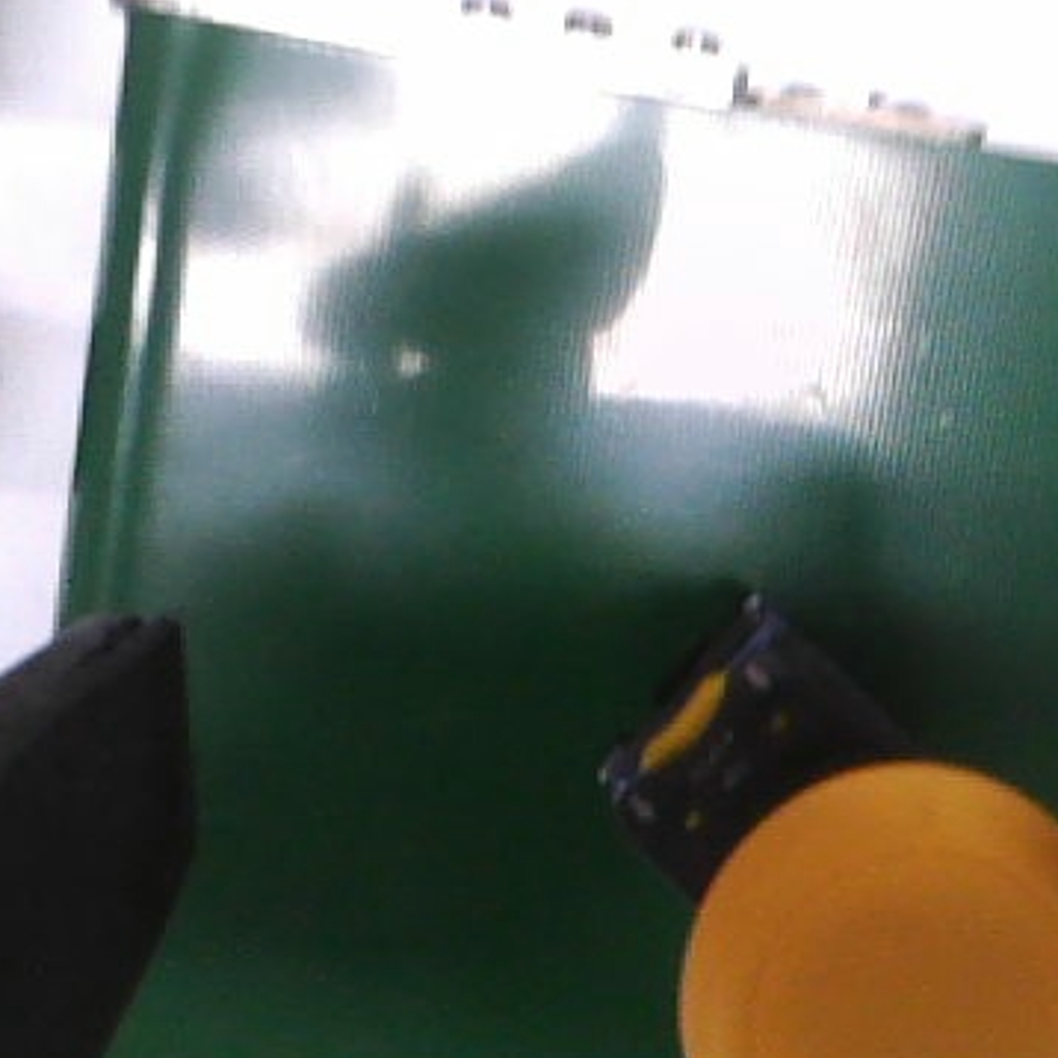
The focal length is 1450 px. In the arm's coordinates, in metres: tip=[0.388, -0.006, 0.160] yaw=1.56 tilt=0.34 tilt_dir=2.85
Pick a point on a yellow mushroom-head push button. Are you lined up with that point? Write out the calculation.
Yellow mushroom-head push button: at (893, 953)
Spot straight below the gripper: (611, 608)
Offset right in the image ≈ 0.014 m
Offset up in the image ≈ -0.008 m
Image right, in the arm's axes = (cos(yaw), sin(yaw)) = (cos(1.56), sin(1.56)) = (0.011, 1.000)
Image up, in the arm's axes = (-sin(yaw), cos(yaw)) = (-1.000, 0.011)
Move = offset right × image right + offset up × image up = 0.014 × (0.011, 1.000) + (-0.008) × (-1.000, 0.011) = (0.008, 0.014) m
Target = tip + move = (0.388, -0.006) + (0.008, 0.014) = (0.396, 0.008) m
Length of the move = √(0.008² + 0.014²) = 0.016 m
Lined up (within 0.02 m)? 0.016 < 0.02, so yes
